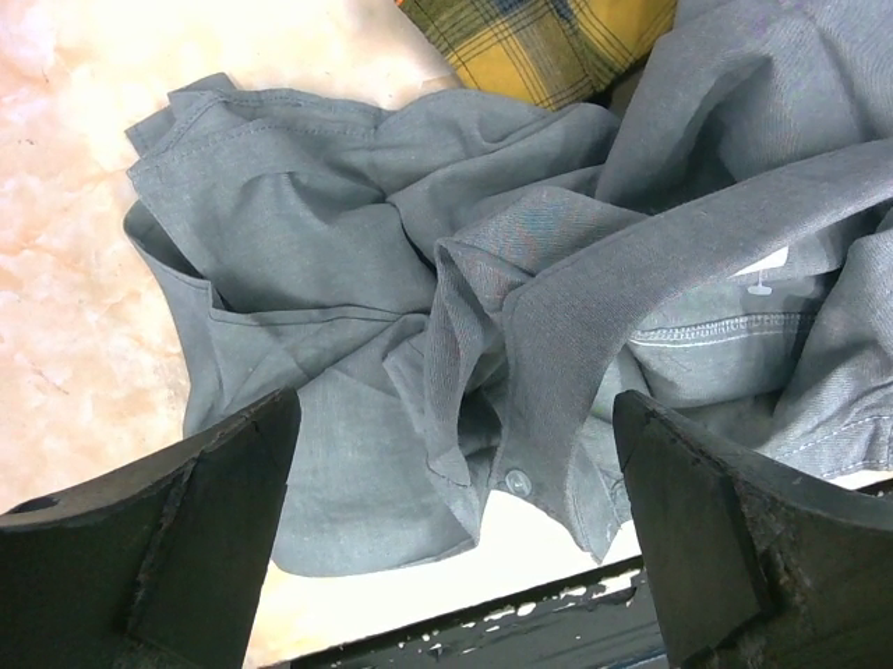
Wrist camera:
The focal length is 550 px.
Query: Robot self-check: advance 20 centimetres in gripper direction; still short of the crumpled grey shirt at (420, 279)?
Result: No
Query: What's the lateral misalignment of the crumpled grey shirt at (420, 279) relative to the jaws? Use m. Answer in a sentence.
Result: For the fingers to line up with the crumpled grey shirt at (420, 279), the hand should shift 0.019 metres to the left.
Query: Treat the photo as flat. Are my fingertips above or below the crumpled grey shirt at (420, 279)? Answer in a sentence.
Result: In the photo, the fingertips are below the crumpled grey shirt at (420, 279).
